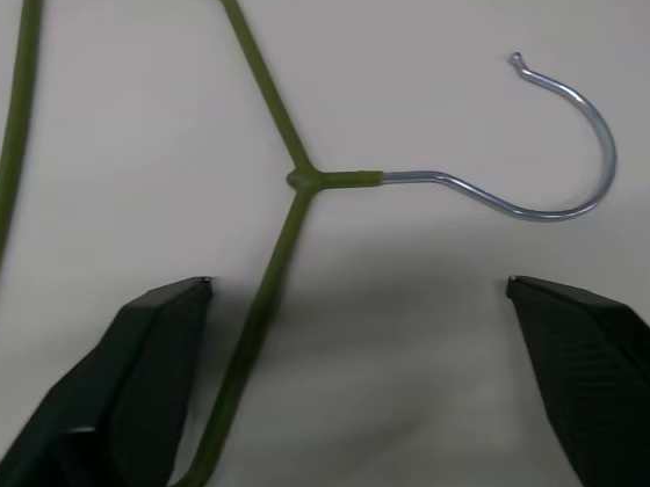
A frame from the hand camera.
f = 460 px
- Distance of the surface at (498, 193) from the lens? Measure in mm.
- 116 mm
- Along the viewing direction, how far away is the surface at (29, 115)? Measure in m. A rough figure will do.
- 0.11 m
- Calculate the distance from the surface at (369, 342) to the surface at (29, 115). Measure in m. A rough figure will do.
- 0.10 m
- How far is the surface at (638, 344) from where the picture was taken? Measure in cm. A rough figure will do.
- 7 cm
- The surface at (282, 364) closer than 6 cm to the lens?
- no
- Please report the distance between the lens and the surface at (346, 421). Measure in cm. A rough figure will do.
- 10 cm
